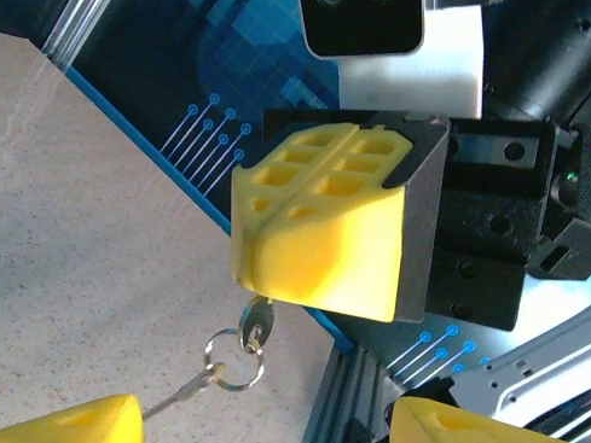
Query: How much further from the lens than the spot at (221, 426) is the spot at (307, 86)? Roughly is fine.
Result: Roughly 33cm.
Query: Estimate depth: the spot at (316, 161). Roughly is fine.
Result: Roughly 13cm.
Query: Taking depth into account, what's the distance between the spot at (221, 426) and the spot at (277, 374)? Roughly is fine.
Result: Roughly 14cm.
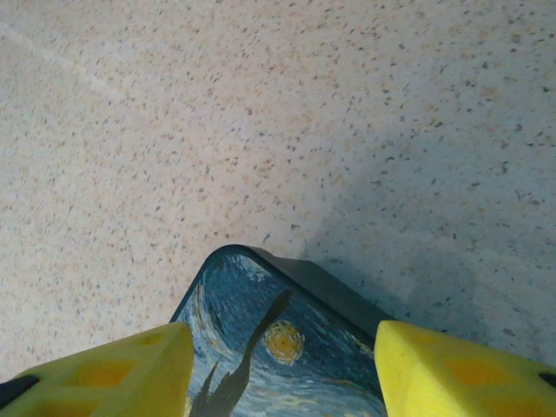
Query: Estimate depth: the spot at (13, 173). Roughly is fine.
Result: Roughly 31cm.
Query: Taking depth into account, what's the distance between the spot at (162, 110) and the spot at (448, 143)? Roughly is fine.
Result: Roughly 19cm.
